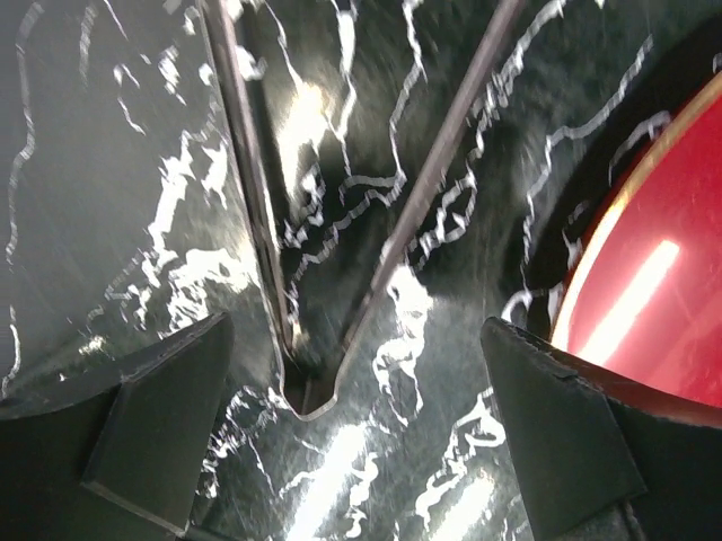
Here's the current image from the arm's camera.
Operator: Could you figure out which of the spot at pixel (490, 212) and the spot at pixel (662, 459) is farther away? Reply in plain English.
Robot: It's the spot at pixel (490, 212).
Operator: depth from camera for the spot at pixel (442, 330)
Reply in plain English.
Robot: I'd say 18.4 cm.
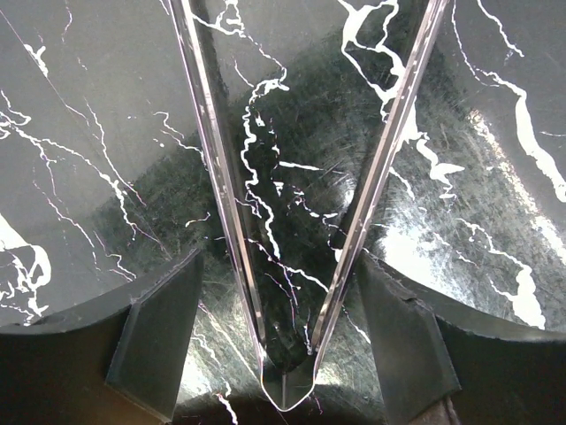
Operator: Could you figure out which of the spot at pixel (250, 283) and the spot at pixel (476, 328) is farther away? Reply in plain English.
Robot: It's the spot at pixel (250, 283).
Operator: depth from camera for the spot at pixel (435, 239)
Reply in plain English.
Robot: I'd say 15.1 cm.
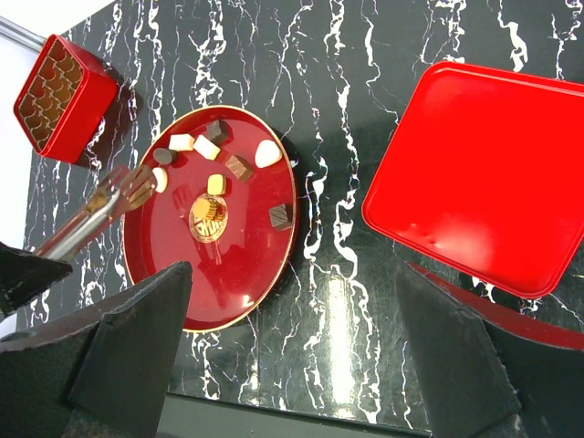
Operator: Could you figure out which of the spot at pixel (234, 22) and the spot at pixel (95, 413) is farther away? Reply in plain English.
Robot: It's the spot at pixel (234, 22).
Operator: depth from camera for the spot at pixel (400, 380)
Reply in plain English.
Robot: I'd say 35.1 cm.
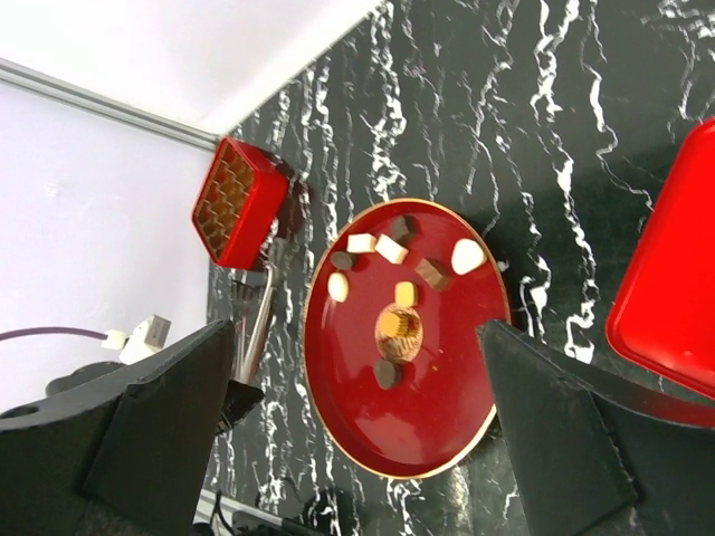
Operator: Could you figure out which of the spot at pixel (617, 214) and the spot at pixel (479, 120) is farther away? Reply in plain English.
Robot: It's the spot at pixel (479, 120).
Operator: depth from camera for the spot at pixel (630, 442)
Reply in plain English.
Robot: I'd say 6.8 cm.
